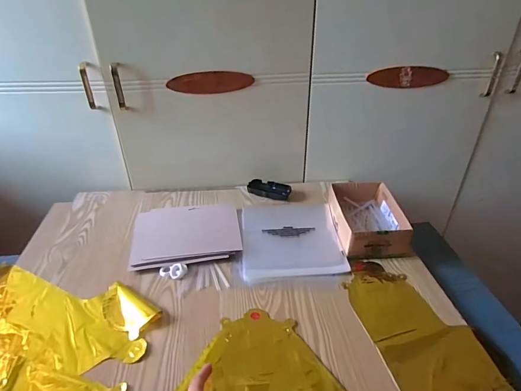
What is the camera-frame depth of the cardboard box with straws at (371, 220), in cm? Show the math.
Opposite edges: (334, 224), (411, 224)
Actual span across the line of sight ≈ 16.3 cm
Apparent span = 411 - 334 = 77 px
Focal length ≈ 340 px
Distance from the camera = focal length × actual span / apparent span = 340 × 16.3 / 77 = 72.0 cm
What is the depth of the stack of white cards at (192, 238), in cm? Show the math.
Opposite edges: (131, 243), (239, 227)
Actual span across the line of sight ≈ 23.5 cm
Apparent span = √((239 - 131)² + (243 - 227)²) = 109 px
Distance from the camera = focal length × actual span / apparent span = 340 × 23.5 / 109 = 73.3 cm
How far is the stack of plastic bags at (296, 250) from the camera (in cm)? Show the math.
Opposite edges: (241, 263), (349, 263)
Actual span across the line of sight ≈ 23.1 cm
Apparent span = 349 - 241 = 108 px
Distance from the camera = focal length × actual span / apparent span = 340 × 23.1 / 108 = 72.7 cm
